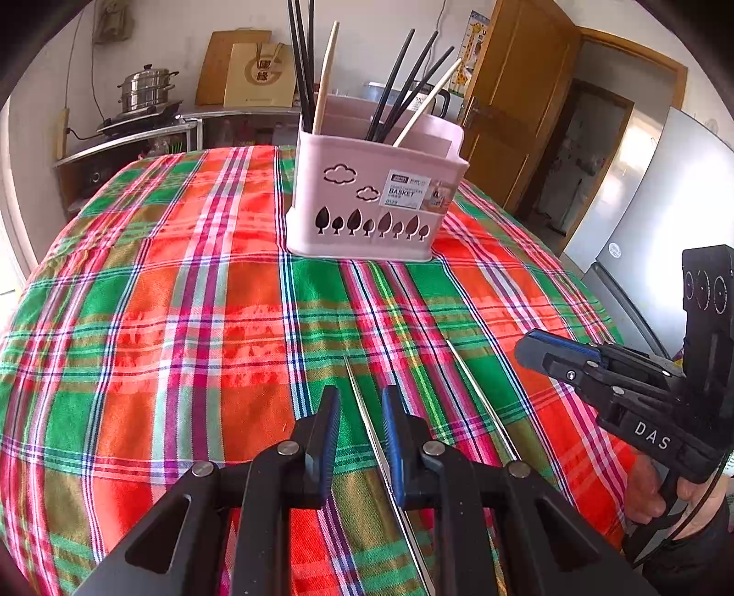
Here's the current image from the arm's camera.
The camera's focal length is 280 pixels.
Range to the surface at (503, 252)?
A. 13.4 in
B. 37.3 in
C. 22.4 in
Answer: A. 13.4 in
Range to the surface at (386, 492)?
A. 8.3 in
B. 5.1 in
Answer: B. 5.1 in
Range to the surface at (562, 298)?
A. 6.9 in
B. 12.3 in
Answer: B. 12.3 in
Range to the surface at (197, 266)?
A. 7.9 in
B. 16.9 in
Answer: A. 7.9 in
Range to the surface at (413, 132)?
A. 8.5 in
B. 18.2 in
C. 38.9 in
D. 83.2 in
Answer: A. 8.5 in
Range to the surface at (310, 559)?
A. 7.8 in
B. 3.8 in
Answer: B. 3.8 in
